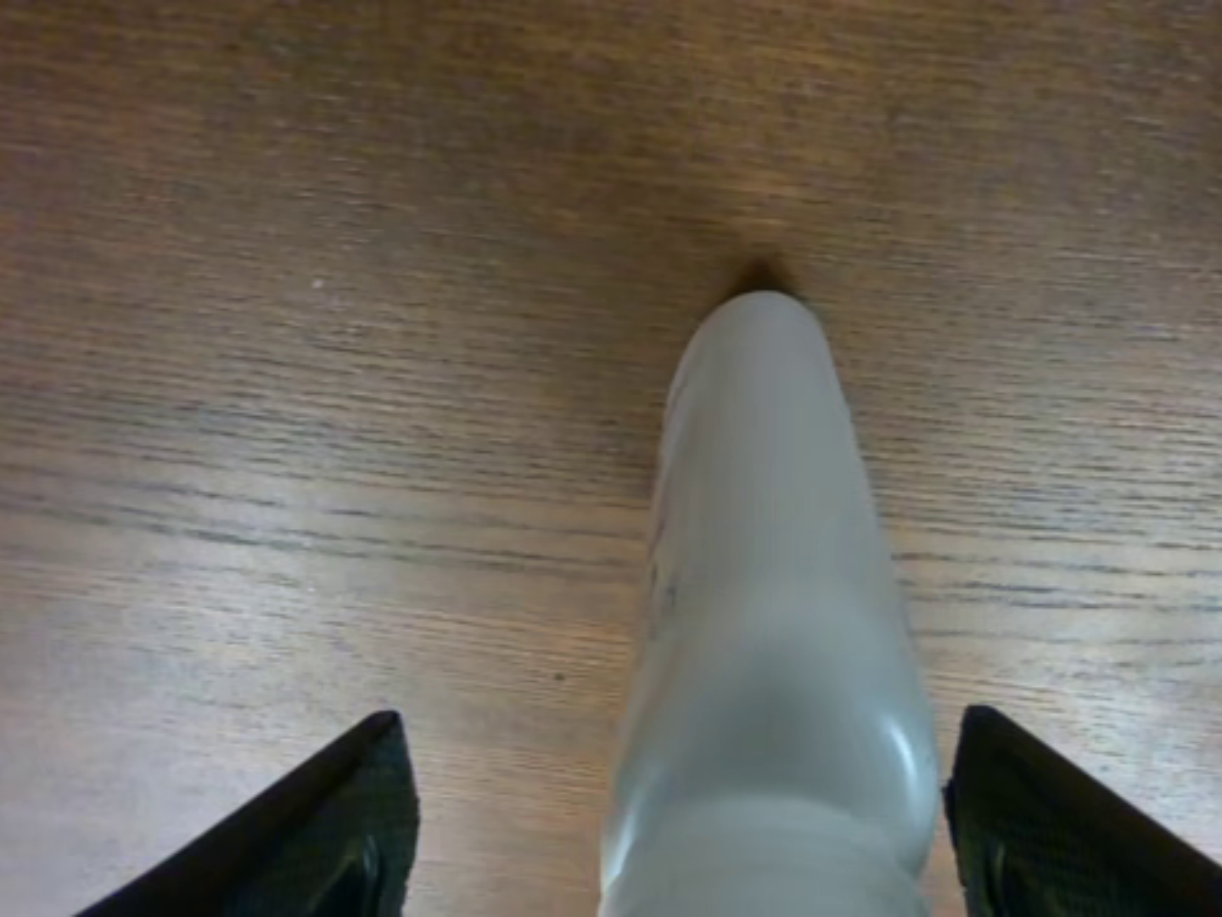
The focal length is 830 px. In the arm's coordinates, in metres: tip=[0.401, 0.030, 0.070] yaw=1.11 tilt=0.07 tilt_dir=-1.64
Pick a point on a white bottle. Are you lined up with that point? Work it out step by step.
White bottle: pixel (775, 778)
Spot straight below the gripper: (714, 442)
Error right in the picture ≈ 0.009 m
Error up in the picture ≈ 0.018 m, ignoring height (the point only appears below the landing spot because of the viewpoint)
Picture right, in the arm's axes = (cos(yaw), sin(yaw)) = (cos(1.11), sin(1.11)) = (0.445, 0.896)
Picture up, in the arm's axes = (-sin(yaw), cos(yaw)) = (-0.896, 0.445)
Move = error right × picture right + error up × picture up = 0.009 × (0.445, 0.896) + 0.018 × (-0.896, 0.445) = (-0.012, 0.016) m
New position = tip + move = (0.401, 0.030) + (-0.012, 0.016) = (0.389, 0.046) m
Distance to move = √((-0.012)² + 0.016²) = 0.02000 m
Lined up (within 0.02 m)? 0.02000 ≥ 0.02, so no
